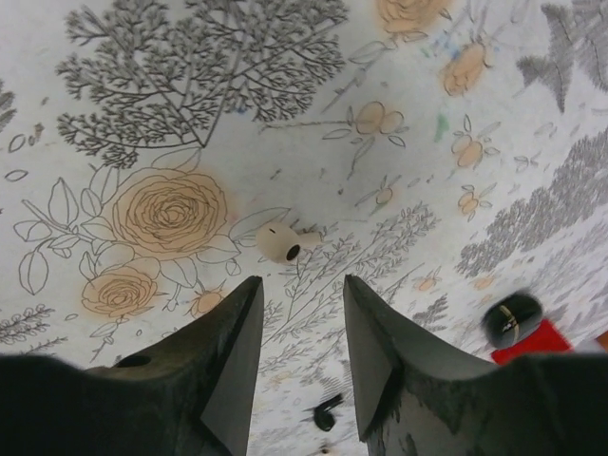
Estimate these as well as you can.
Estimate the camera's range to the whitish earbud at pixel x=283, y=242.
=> The picture puts the whitish earbud at pixel x=283, y=242 at a depth of 17.3cm.
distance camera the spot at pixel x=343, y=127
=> The camera is separated from the spot at pixel x=343, y=127 by 14.5cm.
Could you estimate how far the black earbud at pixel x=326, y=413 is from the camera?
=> The camera's distance to the black earbud at pixel x=326, y=413 comes out to 31.3cm.
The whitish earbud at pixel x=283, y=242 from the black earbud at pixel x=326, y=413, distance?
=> The whitish earbud at pixel x=283, y=242 and the black earbud at pixel x=326, y=413 sit about 19.7cm from each other.
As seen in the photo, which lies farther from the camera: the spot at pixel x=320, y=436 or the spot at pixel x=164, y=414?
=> Looking at the spot at pixel x=320, y=436 and the spot at pixel x=164, y=414, the one further back is the spot at pixel x=320, y=436.
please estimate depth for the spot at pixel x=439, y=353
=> Relative to the camera, the spot at pixel x=439, y=353 sits at a depth of 7.6cm.
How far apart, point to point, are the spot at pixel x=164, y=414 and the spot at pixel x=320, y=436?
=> The Euclidean distance from the spot at pixel x=164, y=414 to the spot at pixel x=320, y=436 measures 36.0cm.
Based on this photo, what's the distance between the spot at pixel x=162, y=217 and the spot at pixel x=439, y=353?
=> The vector from the spot at pixel x=162, y=217 to the spot at pixel x=439, y=353 has a length of 10.2cm.
